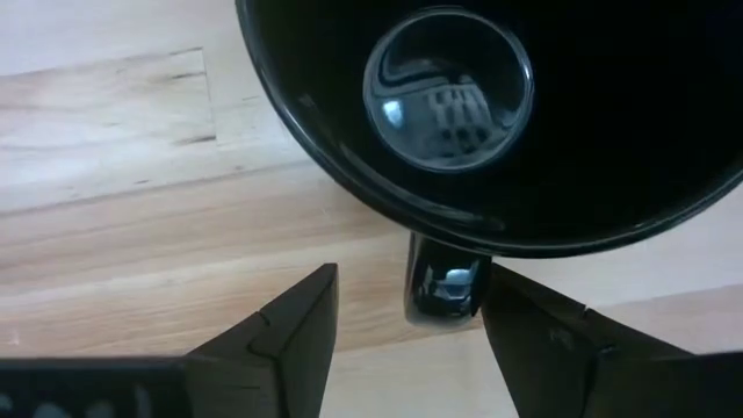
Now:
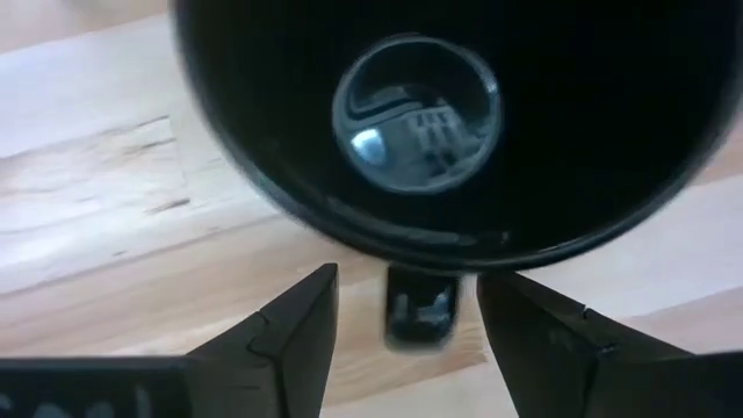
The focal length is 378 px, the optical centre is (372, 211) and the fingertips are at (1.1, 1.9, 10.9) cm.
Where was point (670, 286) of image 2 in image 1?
[675, 275]
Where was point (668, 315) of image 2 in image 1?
[668, 302]
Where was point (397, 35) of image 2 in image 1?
[440, 6]
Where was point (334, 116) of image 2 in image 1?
[365, 81]
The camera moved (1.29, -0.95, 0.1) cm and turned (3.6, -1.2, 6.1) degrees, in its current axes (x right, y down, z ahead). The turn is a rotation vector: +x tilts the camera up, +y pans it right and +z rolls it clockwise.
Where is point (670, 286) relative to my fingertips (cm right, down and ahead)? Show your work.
In image 1: (675, 275)
Lens distortion: small
With the camera's turn undone = (675, 275) rotated by (-3.6, 1.2, -6.1) degrees = (698, 267)
Parallax in x = 698 − 670 = 28 px
Pixels from centre = 698 − 372 = 326 px
Depth = (focal length × move right − pixels from centre × move ahead) / parallax = (378 × 1.29 − 326 × 0.1) / 28 = (487.62 − 32.6) / 28 = 455.02 / 28 = 16.3 cm
Right of the camera = (x − centre x) × depth / focal length = (670 − 372) × 16.3 / 378 = 12.9 cm
Down from the camera = (y − centre y) × depth / focal length = (286 − 211) × 16.3 / 378 = 3.2 cm
Offset = (right, down, depth) − fingertips = (12.9, 3.2, 16.3) − (1.1, 1.9, 10.9) = (11.8, 1.3, 5.4) cm
Between the fingers? no
